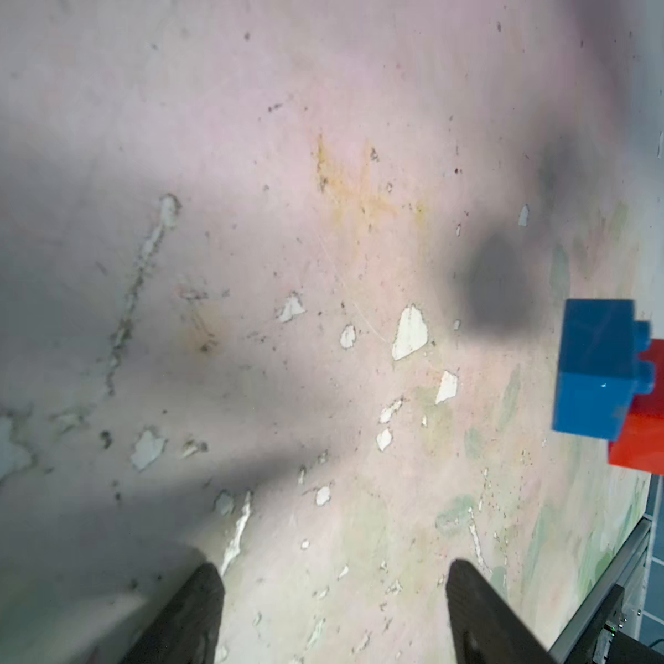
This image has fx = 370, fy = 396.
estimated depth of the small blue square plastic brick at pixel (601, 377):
4.4 in
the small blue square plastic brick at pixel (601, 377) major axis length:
1.7 in
